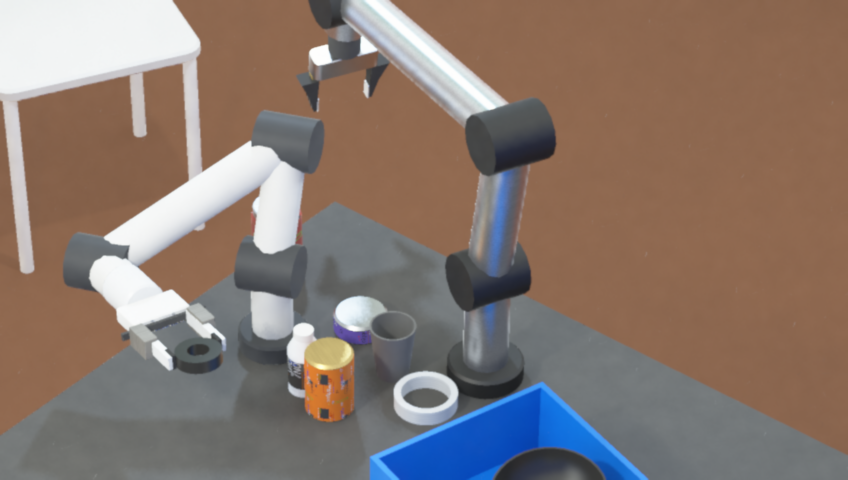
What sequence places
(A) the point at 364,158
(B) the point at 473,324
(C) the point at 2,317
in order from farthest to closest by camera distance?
(A) the point at 364,158
(C) the point at 2,317
(B) the point at 473,324

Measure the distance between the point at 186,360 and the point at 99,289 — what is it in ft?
0.889

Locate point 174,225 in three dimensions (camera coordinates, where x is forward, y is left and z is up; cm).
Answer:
(393.4, 37.2, 2.2)

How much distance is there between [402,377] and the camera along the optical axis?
403.1cm

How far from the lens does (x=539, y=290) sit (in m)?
5.483

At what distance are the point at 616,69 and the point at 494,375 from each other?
2.267 metres

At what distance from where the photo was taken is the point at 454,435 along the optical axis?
378.5cm

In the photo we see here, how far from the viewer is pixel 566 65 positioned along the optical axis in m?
6.165

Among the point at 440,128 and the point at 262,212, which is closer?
the point at 262,212

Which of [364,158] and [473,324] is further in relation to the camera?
[364,158]

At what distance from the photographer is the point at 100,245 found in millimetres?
3923

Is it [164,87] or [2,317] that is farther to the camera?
[164,87]

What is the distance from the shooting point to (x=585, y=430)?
3772mm

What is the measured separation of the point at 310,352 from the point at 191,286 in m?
1.600

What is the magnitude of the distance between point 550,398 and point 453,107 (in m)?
0.446

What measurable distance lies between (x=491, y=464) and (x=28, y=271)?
1.904 m

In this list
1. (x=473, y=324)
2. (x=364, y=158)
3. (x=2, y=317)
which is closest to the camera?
(x=473, y=324)

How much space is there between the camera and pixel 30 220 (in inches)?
222.93

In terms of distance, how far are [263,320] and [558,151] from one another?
1.952 m

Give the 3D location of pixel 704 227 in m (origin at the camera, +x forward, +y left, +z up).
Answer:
(5.663, -0.602, 0.027)

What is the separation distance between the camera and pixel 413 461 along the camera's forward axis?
376.3cm

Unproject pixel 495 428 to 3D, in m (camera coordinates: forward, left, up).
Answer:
(3.831, -0.104, -0.274)

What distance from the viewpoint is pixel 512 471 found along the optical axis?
3.720 m
